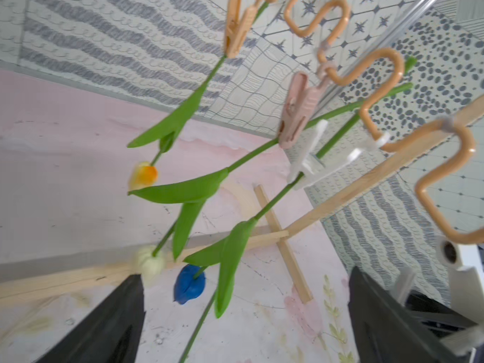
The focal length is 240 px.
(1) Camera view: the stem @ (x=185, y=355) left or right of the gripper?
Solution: Left
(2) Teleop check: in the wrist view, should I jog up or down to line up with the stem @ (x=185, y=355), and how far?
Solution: Down by 11.6 inches
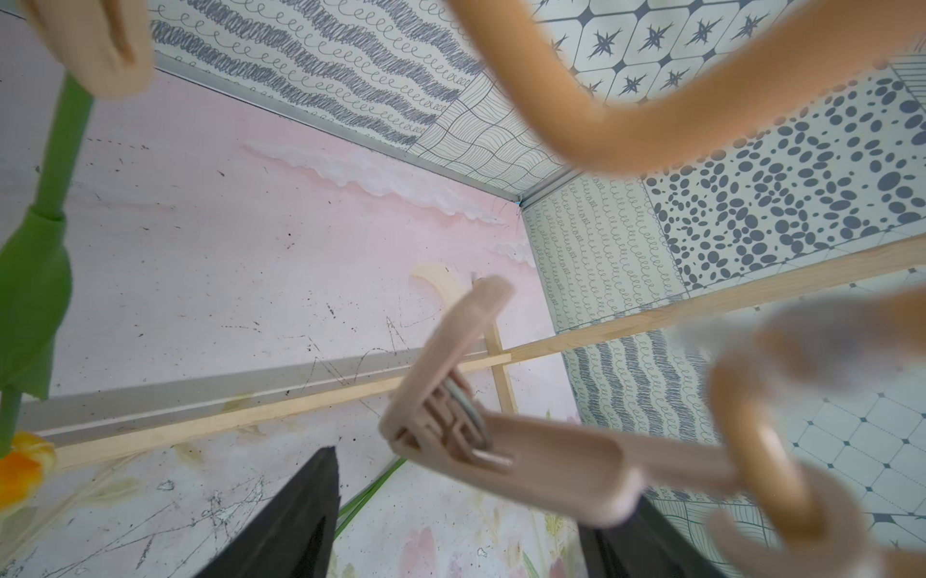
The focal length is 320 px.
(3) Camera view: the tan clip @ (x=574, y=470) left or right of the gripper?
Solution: Right
